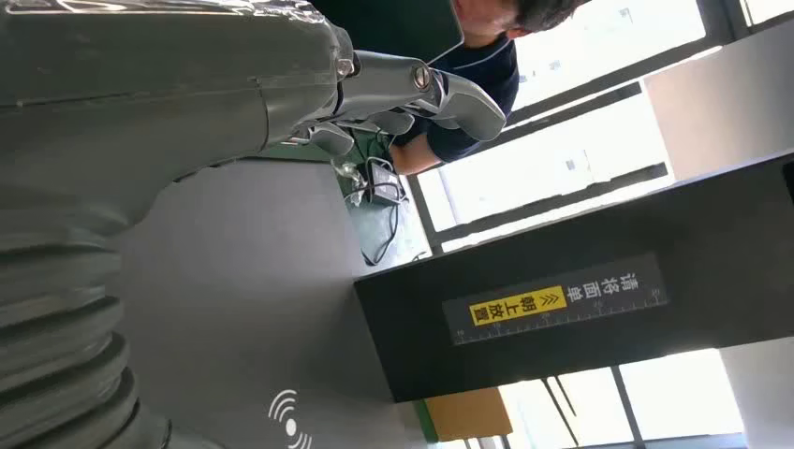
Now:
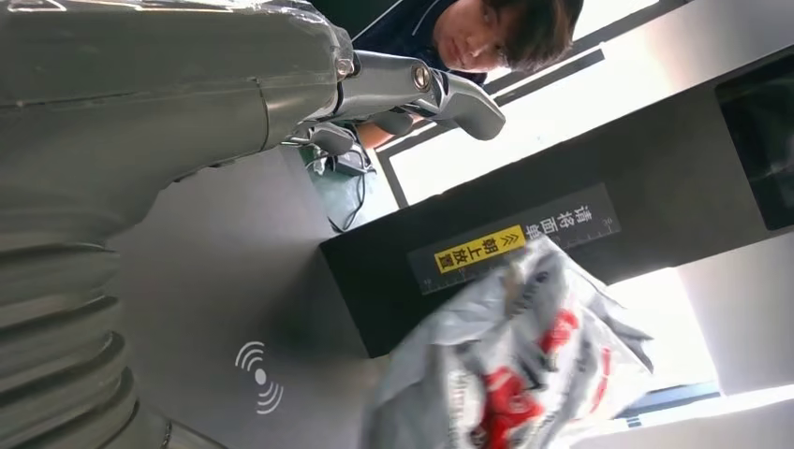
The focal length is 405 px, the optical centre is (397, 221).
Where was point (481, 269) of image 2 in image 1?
[517, 326]
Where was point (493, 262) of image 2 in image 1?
[531, 320]
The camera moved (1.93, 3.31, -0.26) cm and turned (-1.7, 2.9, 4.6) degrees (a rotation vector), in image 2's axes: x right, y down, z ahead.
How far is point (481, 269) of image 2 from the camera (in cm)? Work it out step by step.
Same point in image 1: (517, 326)
Lens distortion: small
Without the rotation = (517, 326) rotated by (1.7, -2.9, -4.6) degrees = (502, 303)
Shift in y = 303 − 269 = 34 px
Pixels from centre = 303 − 221 = 82 px
Depth = (focal length × move down − pixels from centre × move ahead) / shift = (405 × 3.31 − 82 × (-0.26)) / 34 = (1340.55 − (-21.32)) / 34 = 1361.87 / 34 = 40.1 cm
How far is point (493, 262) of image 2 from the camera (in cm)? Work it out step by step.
Same point in image 1: (531, 320)
Lens distortion: small
Without the rotation = (531, 320) rotated by (1.7, -2.9, -4.6) degrees = (515, 296)
Shift in y = 296 − 262 = 34 px
Pixels from centre = 296 − 221 = 75 px
Depth = (focal length × move down − pixels from centre × move ahead) / shift = (405 × 3.31 − 75 × (-0.26)) / 34 = (1340.55 − (-19.5)) / 34 = 1360.05 / 34 = 40.0 cm
